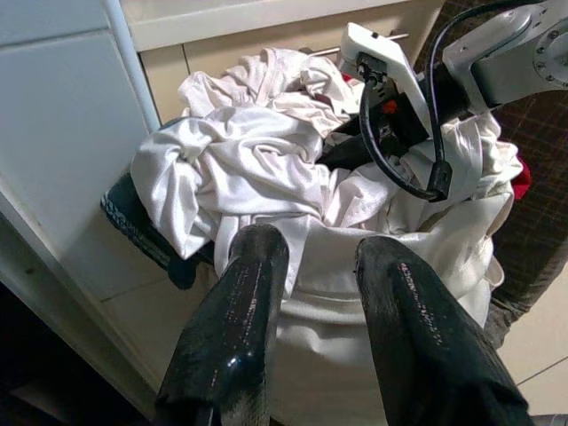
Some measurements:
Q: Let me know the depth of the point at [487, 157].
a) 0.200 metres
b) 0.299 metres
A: b
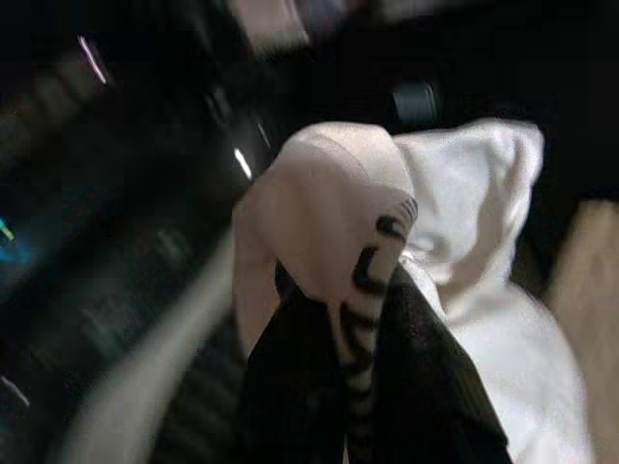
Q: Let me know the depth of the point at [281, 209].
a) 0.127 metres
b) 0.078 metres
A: b
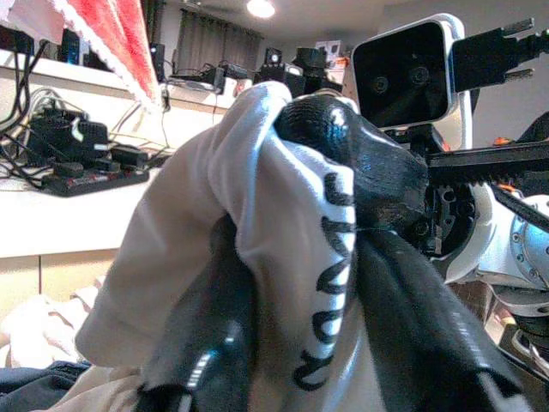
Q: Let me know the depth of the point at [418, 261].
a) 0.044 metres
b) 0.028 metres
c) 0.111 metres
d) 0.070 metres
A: d
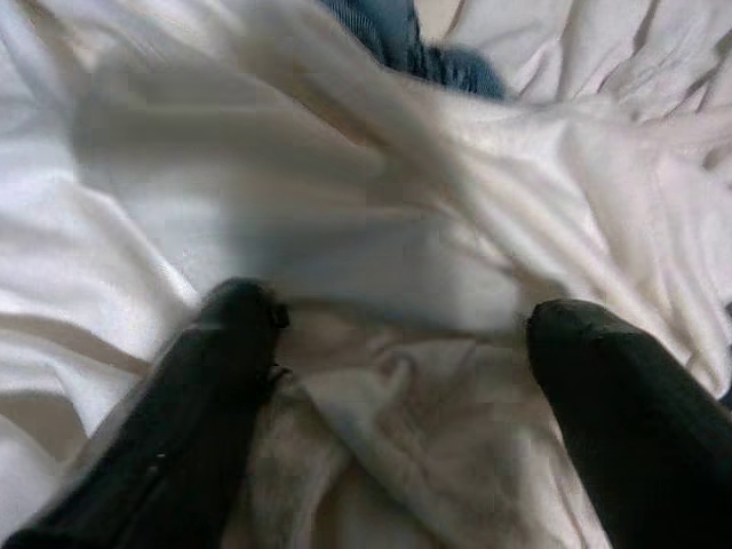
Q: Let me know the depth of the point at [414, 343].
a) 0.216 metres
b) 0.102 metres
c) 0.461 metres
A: b
